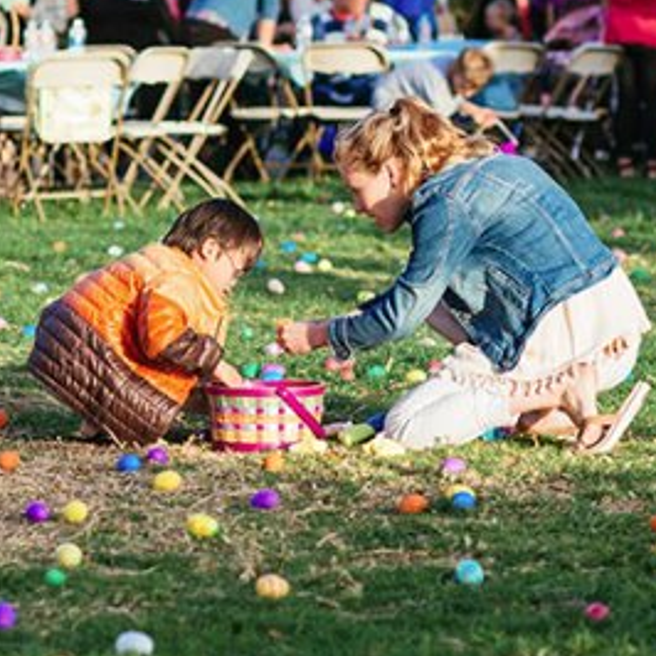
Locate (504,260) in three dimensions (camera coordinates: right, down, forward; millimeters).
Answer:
(480, -185, 6310)

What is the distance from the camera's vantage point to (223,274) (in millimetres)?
6394

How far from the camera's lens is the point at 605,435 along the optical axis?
20.8ft

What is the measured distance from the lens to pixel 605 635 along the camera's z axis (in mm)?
4425

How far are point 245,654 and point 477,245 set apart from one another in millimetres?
2194

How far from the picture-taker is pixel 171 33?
14369 mm

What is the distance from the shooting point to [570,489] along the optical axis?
19.2 ft

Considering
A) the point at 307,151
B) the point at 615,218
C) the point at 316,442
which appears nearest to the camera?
the point at 316,442

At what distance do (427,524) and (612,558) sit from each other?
0.54 meters

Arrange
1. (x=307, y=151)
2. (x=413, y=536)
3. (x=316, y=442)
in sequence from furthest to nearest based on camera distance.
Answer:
1. (x=307, y=151)
2. (x=316, y=442)
3. (x=413, y=536)

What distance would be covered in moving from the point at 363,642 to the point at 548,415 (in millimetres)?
2147

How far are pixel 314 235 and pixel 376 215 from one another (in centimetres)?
551

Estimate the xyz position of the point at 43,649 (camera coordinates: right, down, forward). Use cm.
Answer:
(-54, 61, 439)

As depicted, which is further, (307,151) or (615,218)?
(307,151)

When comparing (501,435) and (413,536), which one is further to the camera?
(501,435)

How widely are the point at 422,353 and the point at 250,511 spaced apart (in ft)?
8.10

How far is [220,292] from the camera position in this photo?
6550 millimetres

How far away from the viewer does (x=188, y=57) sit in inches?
525

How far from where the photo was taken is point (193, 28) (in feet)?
48.2

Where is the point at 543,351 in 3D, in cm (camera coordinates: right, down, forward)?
(59, 6, 638)

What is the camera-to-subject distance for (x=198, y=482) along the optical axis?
235 inches

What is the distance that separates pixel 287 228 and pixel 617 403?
520cm

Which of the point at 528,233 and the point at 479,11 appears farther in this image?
the point at 479,11
